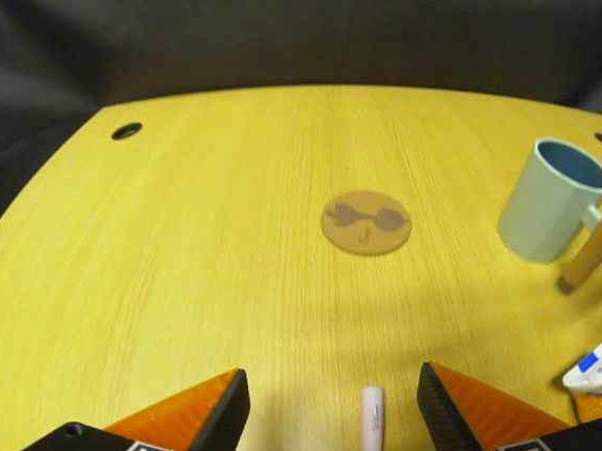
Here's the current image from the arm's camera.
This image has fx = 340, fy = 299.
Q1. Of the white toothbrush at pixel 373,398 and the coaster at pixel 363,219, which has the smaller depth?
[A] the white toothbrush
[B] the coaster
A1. [A] the white toothbrush

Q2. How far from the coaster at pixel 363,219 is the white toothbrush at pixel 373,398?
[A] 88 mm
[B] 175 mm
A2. [B] 175 mm

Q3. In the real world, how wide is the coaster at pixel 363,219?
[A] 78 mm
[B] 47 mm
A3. [A] 78 mm

